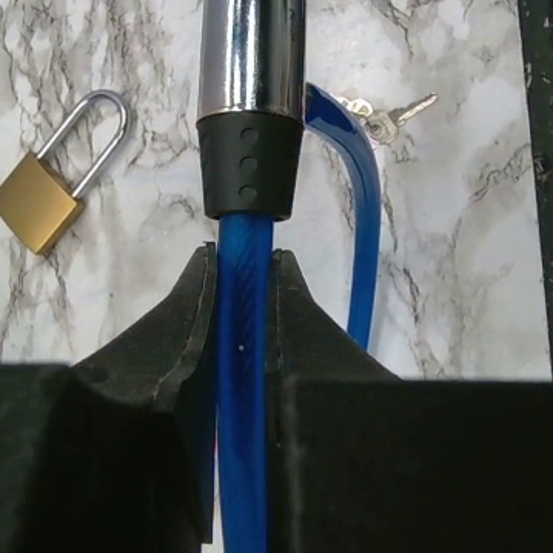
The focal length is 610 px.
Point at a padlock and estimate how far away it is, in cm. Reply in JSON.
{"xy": [36, 202], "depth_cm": 39.9}
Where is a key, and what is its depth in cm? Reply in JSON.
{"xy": [382, 125], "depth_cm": 35.1}
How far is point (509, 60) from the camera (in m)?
0.34
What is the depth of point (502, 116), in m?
0.33
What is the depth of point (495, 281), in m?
0.32
